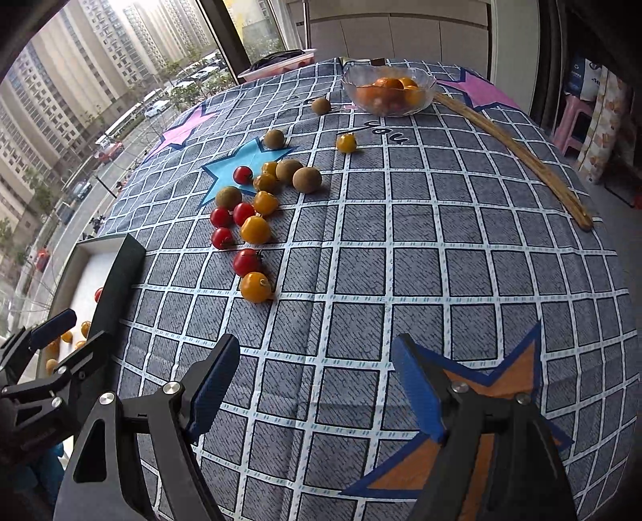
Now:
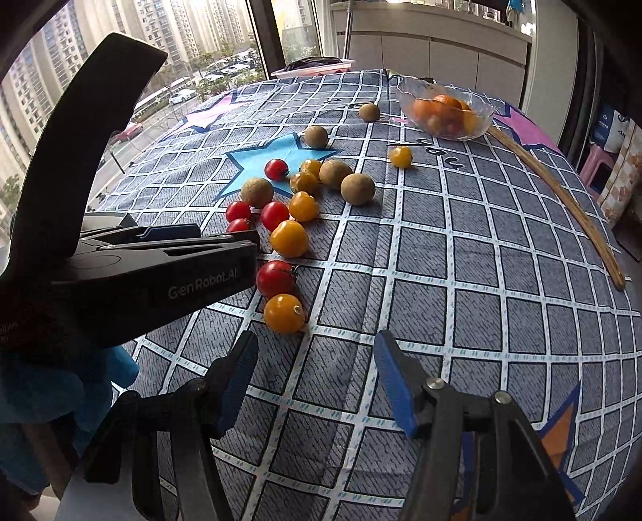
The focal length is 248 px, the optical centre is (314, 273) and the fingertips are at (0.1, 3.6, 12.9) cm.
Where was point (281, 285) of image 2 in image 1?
[251, 267]
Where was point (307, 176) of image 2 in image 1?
[266, 177]
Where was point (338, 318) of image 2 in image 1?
[297, 285]
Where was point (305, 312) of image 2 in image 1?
[271, 284]
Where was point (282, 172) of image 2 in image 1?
[247, 177]
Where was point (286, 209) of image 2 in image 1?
[252, 207]
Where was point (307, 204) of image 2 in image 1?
[267, 200]
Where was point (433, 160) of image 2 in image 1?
[378, 139]
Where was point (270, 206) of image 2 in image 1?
[238, 207]
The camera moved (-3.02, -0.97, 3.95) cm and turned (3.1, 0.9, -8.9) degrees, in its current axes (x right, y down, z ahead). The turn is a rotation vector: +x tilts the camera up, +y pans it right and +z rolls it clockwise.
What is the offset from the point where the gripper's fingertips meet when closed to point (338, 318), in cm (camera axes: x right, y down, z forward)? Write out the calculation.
Match in image 1: (297, 285)
Lens distortion: small
Corrected for the turn = (297, 285) rotated by (-3.1, -0.9, 8.9) degrees = (290, 295)
Shift in x = 290 - 338 = -48 px
Pixels from centre = 290 - 314 = -24 px
Depth = (focal length × move right - pixels from centre × move ahead) / shift = (248 × (-3.02) - (-24) × 3.95) / (-48) = (-748.96 - (-94.8)) / (-48) = -654.16 / (-48) = 13.6 cm
Right of the camera = (x - centre x) × depth / focal length = (338 - 314) × 13.6 / 248 = 1.3 cm
Down from the camera = (y - centre y) × depth / focal length = (318 - 273) × 13.6 / 248 = 2.5 cm
Offset = (right, down, depth) - fingertips = (1.3, 2.5, 13.6) - (0.1, 3.6, 12.9) = (1.2, -1.1, 0.7) cm
If I closed now, would that point be between the fingertips? maybe
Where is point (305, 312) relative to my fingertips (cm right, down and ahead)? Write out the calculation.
Match in image 1: (271, 284)
Lens distortion: small
Corrected for the turn = (271, 284) rotated by (-3.1, -0.9, 8.9) degrees = (265, 290)
Shift in x = 265 - 305 = -40 px
Pixels from centre = 265 - 314 = -49 px
Depth = (focal length × move right - pixels from centre × move ahead) / shift = (248 × (-3.02) - (-49) × 3.95) / (-40) = (-748.96 - (-193.55)) / (-40) = -555.41 / (-40) = 13.9 cm
Right of the camera = (x - centre x) × depth / focal length = (305 - 314) × 13.9 / 248 = -0.5 cm
Down from the camera = (y - centre y) × depth / focal length = (312 - 273) × 13.9 / 248 = 2.2 cm
Offset = (right, down, depth) - fingertips = (-0.5, 2.2, 13.9) - (0.1, 3.6, 12.9) = (-0.6, -1.4, 1.0) cm
If I closed now, would that point be between the fingertips? maybe
